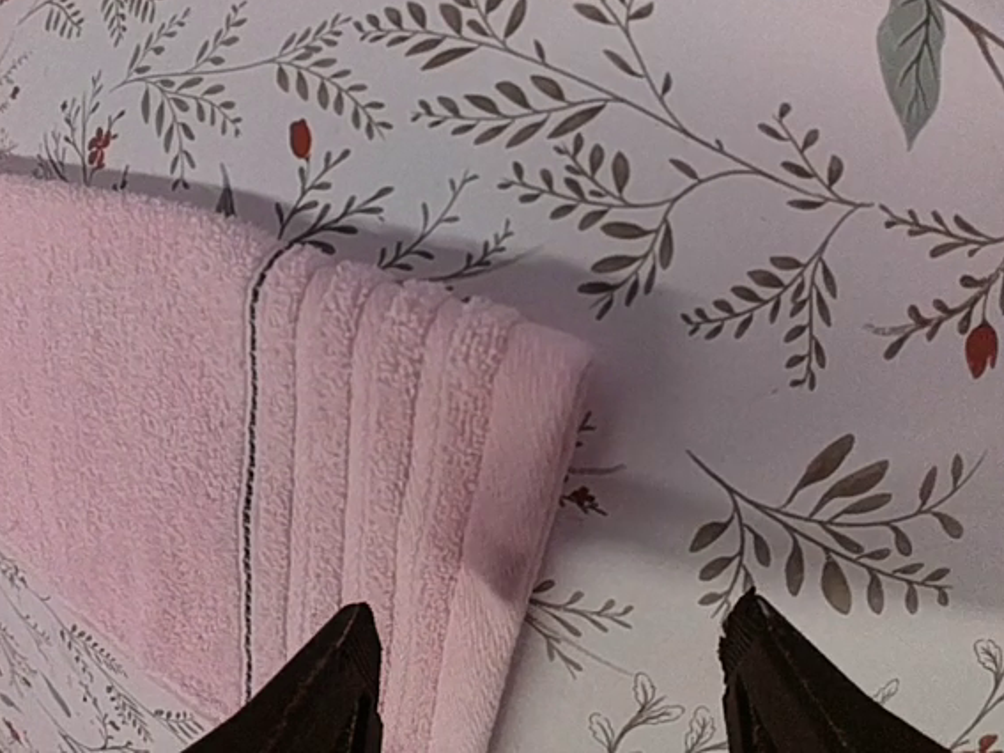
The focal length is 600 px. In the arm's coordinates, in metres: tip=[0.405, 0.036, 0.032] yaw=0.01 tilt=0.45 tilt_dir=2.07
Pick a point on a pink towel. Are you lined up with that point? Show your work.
Pink towel: at (241, 434)
Where the gripper would land: (579, 569)
Offset right in the image ≈ -0.080 m
Offset up in the image ≈ 0.026 m
Image right, in the arm's axes = (cos(yaw), sin(yaw)) = (cos(0.01), sin(0.01)) = (1.000, 0.010)
Image up, in the arm's axes = (-sin(yaw), cos(yaw)) = (-0.010, 1.000)
Move = offset right × image right + offset up × image up = -0.080 × (1.000, 0.010) + 0.026 × (-0.010, 1.000) = (-0.080, 0.025) m
Target = tip + move = (0.405, 0.036) + (-0.080, 0.025) = (0.325, 0.061) m
Distance to move = √((-0.080)² + 0.025²) = 0.084 m
Lined up (within 0.02 m)? 0.084 ≥ 0.02, so no
